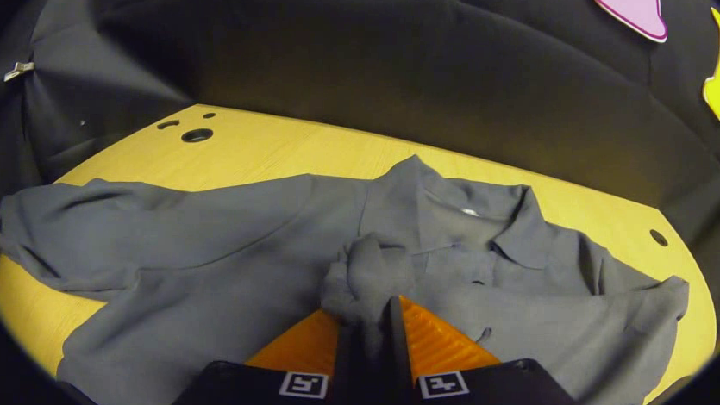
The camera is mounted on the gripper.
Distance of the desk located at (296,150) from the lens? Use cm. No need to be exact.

I'd estimate 37 cm.

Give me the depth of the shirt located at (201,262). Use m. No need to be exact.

Roughly 0.19 m.

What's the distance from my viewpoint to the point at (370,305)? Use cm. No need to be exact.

Depth: 13 cm.

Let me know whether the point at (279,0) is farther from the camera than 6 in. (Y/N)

Y.

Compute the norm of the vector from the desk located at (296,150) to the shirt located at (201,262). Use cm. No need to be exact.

approx 23 cm

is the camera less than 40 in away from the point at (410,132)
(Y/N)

Y.

